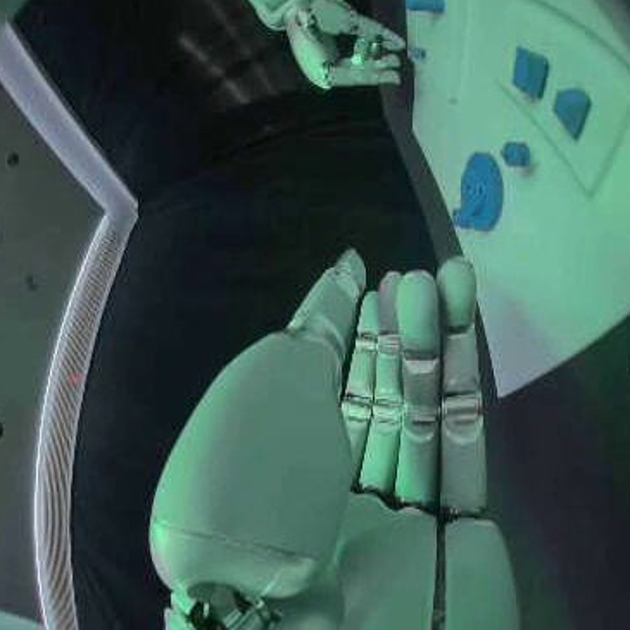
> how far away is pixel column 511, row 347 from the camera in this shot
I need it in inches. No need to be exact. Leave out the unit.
7
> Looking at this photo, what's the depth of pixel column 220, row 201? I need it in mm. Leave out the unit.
1085
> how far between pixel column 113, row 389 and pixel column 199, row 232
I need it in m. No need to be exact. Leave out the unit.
0.72
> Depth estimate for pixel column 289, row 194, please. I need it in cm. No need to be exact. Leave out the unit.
95
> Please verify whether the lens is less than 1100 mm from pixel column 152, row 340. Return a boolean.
True
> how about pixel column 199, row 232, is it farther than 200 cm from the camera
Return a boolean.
False
